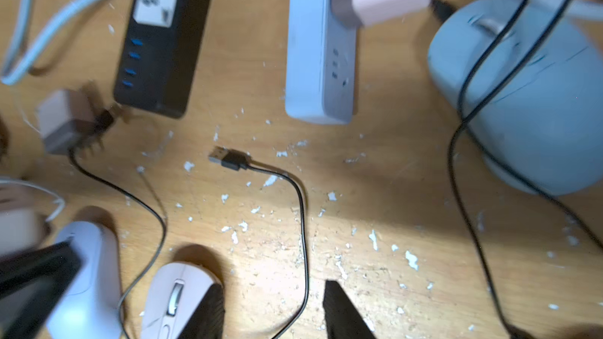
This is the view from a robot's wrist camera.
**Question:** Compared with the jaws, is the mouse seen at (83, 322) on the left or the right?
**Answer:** Left

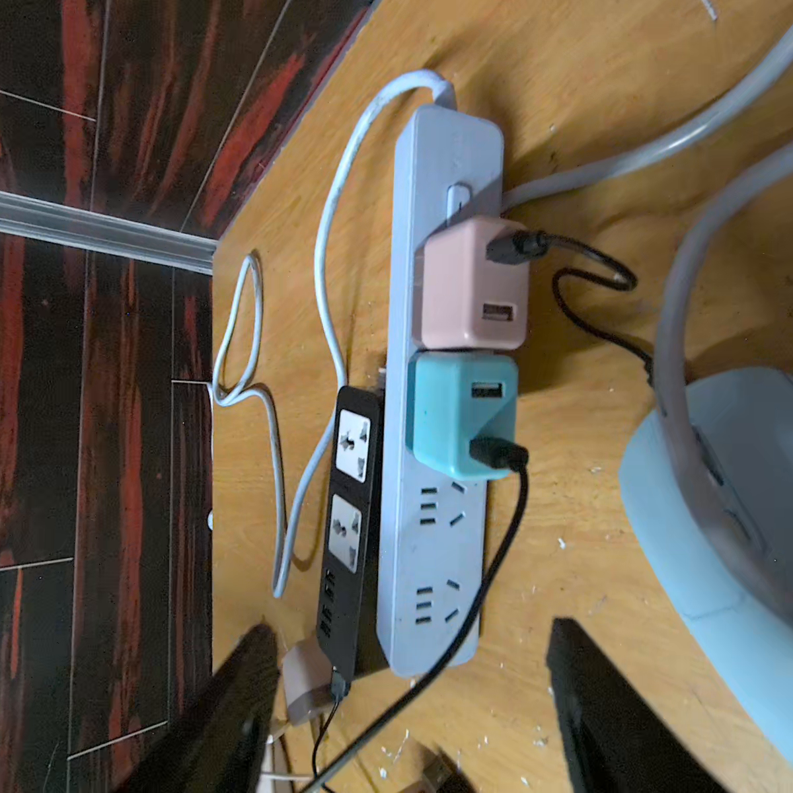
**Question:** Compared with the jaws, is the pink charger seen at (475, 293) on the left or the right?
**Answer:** Right

